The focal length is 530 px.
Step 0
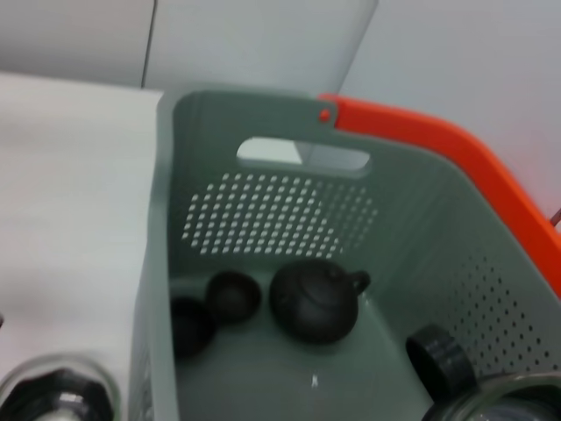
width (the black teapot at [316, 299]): 3.0 in.
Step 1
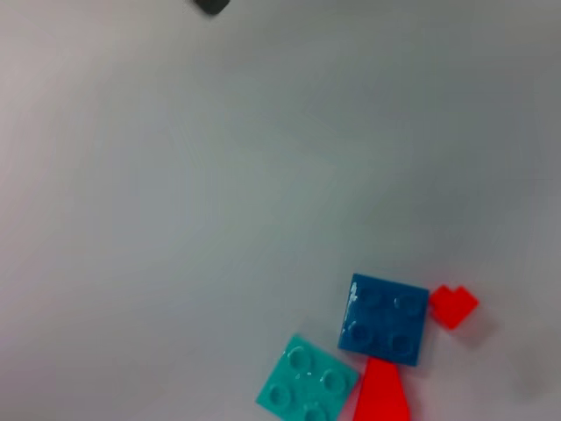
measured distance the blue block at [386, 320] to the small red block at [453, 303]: 1.1 in.
